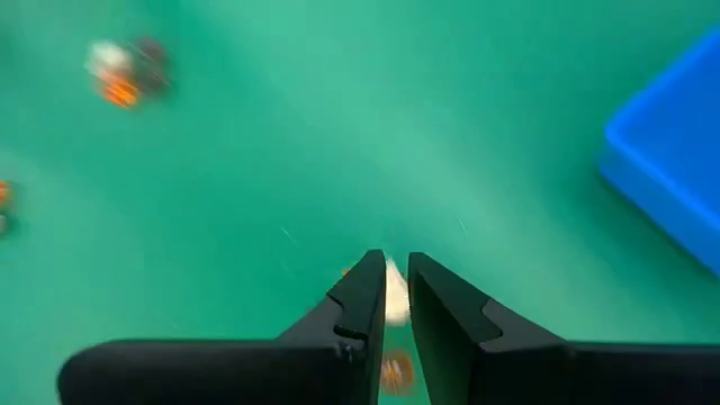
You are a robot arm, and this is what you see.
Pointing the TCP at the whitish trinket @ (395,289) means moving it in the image down.
